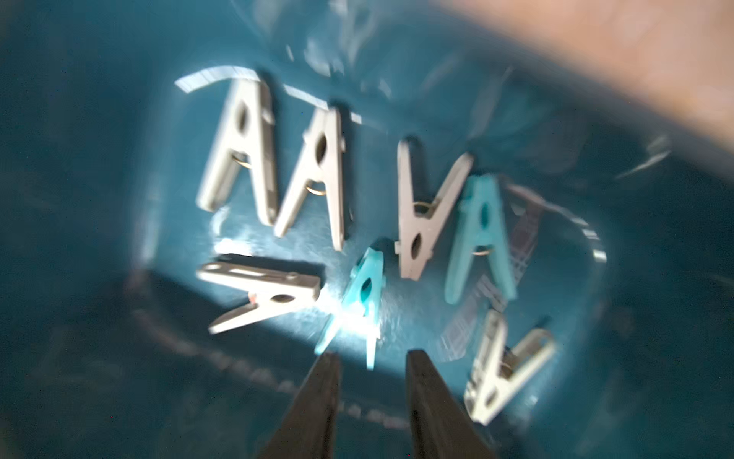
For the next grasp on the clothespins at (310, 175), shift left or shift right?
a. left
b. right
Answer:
a
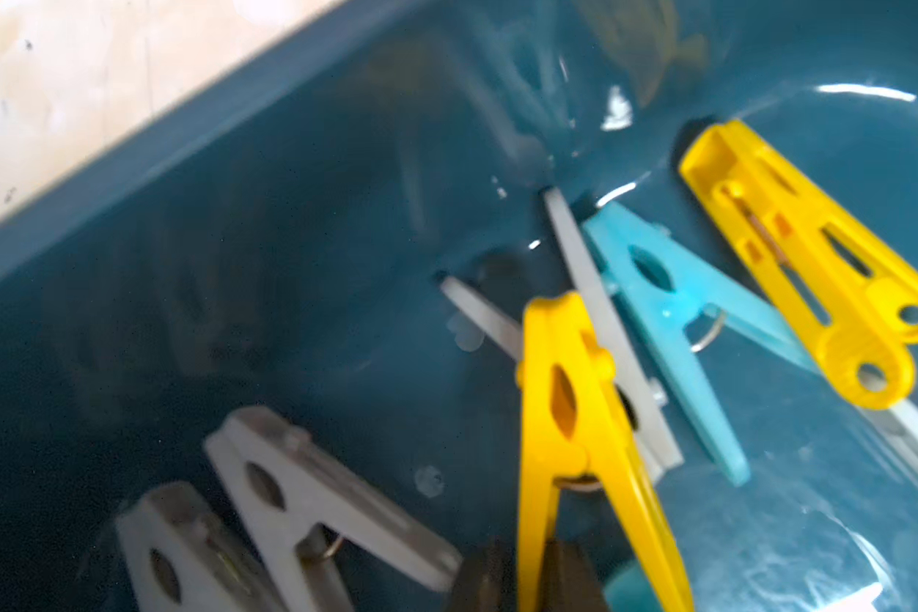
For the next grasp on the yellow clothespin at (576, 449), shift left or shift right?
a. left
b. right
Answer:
b
